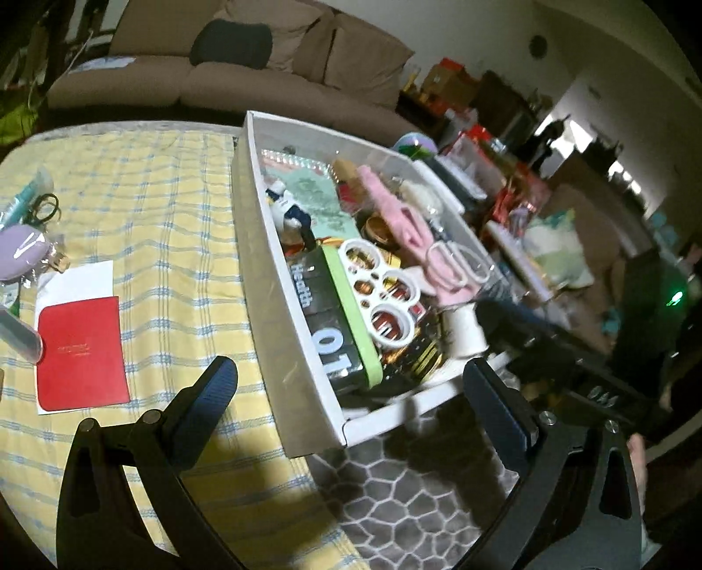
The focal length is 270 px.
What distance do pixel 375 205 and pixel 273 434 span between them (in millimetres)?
275

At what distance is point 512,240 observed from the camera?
408mm

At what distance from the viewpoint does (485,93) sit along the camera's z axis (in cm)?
172.2

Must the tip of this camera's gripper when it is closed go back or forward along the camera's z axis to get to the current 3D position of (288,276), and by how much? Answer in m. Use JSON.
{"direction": "forward", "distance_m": 0.028}

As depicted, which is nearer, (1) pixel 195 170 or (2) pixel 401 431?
(2) pixel 401 431

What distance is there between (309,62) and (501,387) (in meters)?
1.598

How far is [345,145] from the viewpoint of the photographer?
40.2 centimetres

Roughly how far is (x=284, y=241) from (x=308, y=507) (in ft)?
0.747

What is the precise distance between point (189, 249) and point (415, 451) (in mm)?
309

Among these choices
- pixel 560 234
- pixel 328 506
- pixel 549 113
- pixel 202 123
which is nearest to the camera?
pixel 328 506

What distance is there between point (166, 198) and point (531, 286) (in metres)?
0.521

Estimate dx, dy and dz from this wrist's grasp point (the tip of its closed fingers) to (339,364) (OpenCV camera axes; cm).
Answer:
(-0.6, 1.2, 2.2)

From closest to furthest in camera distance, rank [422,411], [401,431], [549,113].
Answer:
[422,411] → [401,431] → [549,113]

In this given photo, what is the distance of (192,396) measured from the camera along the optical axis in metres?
0.076

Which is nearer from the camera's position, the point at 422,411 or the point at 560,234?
the point at 422,411

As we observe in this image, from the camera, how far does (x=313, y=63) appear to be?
43.27 inches

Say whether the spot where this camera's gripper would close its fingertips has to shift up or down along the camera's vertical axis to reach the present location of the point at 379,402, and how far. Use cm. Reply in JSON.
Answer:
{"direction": "down", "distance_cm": 5.4}

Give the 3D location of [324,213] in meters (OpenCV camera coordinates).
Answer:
(-0.031, -0.083, 0.316)

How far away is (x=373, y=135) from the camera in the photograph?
3.662ft

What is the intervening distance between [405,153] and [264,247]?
53.1 cm

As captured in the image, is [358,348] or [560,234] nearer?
[358,348]

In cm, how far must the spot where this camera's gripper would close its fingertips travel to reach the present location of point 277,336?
5.7

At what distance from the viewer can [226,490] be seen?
138mm

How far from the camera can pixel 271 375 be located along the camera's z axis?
187mm

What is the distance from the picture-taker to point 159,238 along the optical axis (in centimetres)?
22.8

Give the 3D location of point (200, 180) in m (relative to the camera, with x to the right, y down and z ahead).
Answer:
(-0.207, -0.142, 0.317)

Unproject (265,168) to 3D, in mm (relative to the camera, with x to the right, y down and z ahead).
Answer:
(-109, -148, 316)
